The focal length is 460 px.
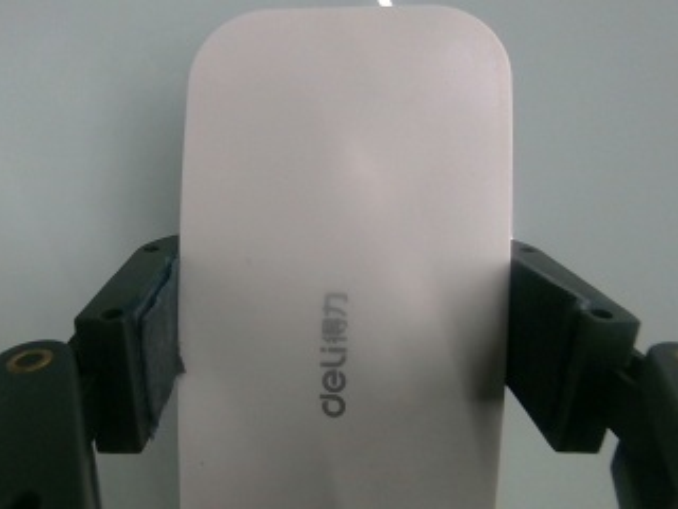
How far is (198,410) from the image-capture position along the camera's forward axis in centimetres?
8.7

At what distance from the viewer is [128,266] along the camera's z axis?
0.082 m

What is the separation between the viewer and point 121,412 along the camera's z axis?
67 mm

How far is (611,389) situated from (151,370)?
7.2 cm

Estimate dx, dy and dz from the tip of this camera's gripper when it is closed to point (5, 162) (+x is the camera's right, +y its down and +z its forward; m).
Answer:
(-0.086, -0.033, 0.000)

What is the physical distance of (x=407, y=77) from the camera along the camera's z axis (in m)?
0.085

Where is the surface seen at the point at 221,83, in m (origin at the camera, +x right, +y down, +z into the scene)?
(-0.022, -0.032, 0.084)

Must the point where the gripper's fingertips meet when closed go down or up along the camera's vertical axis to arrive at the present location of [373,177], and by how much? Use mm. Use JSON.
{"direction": "up", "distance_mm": 23}

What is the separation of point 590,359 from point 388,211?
4.0 centimetres

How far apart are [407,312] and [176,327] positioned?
44 mm

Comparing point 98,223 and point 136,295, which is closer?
point 136,295

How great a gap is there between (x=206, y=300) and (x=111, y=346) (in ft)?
0.077

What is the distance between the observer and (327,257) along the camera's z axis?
86mm

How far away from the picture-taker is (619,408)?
73mm

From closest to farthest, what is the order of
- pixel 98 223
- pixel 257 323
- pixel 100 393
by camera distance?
pixel 100 393 < pixel 257 323 < pixel 98 223

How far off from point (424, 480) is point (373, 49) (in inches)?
3.18

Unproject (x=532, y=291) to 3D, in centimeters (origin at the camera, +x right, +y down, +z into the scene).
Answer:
(3.4, 0.7, 8.5)

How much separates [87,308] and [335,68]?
2.33 inches

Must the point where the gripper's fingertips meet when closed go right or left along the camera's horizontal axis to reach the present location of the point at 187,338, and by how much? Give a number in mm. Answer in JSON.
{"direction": "left", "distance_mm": 27}

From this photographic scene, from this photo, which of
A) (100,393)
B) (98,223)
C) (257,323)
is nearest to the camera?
(100,393)

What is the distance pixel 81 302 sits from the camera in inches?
4.52

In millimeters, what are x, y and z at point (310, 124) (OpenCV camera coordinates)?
(-5, -24, 85)

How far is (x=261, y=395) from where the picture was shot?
0.087 m

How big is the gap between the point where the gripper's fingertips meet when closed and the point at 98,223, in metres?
0.063

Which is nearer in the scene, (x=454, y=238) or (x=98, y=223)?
(x=454, y=238)

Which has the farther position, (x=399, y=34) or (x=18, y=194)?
(x=18, y=194)

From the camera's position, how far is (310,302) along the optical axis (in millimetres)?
86
